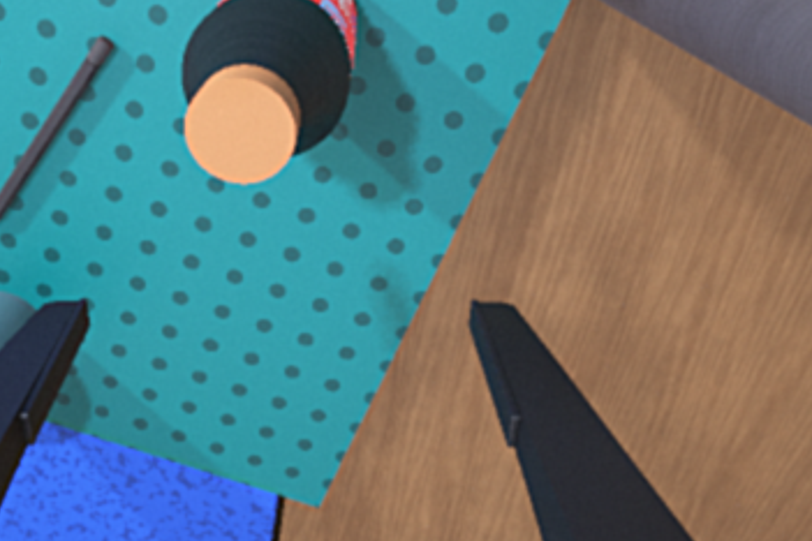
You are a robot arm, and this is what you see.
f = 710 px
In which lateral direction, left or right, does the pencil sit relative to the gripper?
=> left
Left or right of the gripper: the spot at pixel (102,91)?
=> left
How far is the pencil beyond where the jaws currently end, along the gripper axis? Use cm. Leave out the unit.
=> 23.3
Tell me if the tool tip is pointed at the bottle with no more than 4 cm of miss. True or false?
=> true
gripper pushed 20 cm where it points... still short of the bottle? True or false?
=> false
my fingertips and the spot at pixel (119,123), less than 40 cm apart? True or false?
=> true
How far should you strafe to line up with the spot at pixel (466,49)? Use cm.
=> right 7.8
